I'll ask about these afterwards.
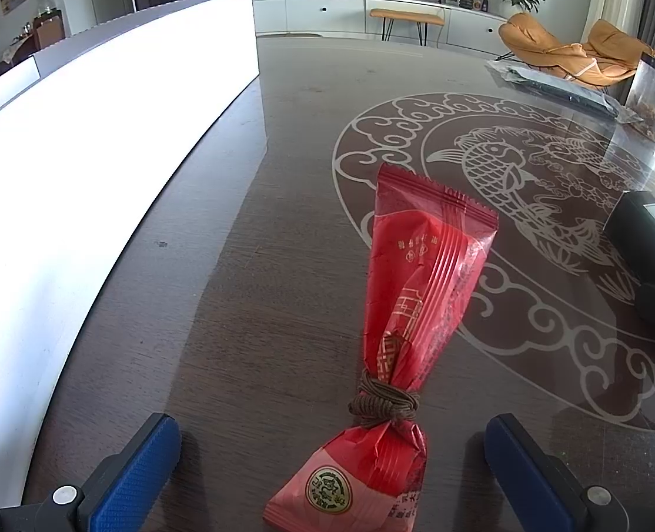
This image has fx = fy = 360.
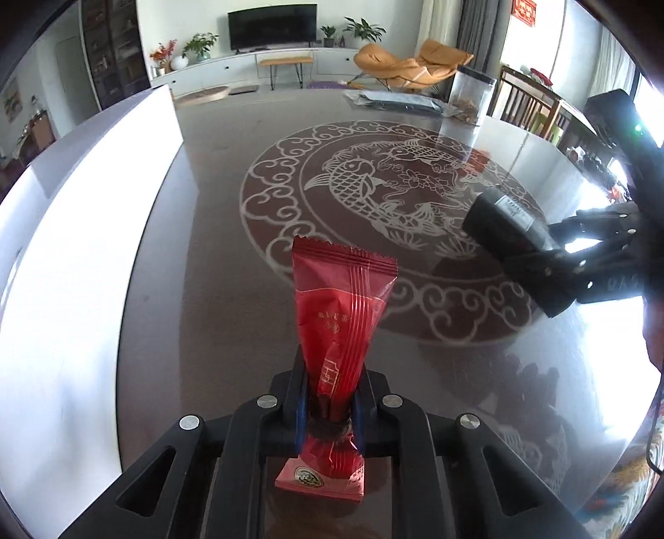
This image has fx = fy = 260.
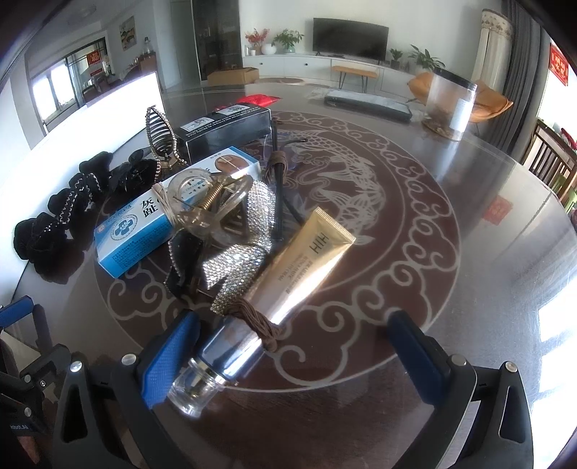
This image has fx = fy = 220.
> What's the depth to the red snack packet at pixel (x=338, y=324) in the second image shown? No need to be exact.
Looks like 8 cm.
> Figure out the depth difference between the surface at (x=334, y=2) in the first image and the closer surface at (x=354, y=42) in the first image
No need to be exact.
Something like 174 cm.
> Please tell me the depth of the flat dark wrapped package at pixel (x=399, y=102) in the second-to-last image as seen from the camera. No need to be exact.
Its depth is about 36 cm.
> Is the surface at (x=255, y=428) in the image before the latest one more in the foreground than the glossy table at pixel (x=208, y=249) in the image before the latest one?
yes
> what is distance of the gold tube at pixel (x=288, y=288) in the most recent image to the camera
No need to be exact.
11 cm or so.
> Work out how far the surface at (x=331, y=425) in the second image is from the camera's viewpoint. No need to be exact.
Close to 9 cm.
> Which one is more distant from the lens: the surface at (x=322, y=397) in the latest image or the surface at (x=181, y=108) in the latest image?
The surface at (x=181, y=108) in the latest image, I'd say.
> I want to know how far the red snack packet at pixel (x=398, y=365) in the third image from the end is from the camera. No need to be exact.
Depth: 9 cm.
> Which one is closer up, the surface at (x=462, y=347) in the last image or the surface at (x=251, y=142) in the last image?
Pretty sure it's the surface at (x=462, y=347) in the last image.
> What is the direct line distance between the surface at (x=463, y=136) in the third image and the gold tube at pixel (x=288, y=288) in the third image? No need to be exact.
Best guess: 46 cm.
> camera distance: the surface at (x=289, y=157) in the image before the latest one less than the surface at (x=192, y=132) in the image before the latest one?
yes
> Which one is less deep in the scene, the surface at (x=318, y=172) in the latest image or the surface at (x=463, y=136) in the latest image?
The surface at (x=318, y=172) in the latest image.
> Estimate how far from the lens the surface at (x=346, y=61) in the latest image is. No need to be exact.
The surface at (x=346, y=61) in the latest image sits about 179 cm away.
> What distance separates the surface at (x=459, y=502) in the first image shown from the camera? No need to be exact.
About 9 cm.
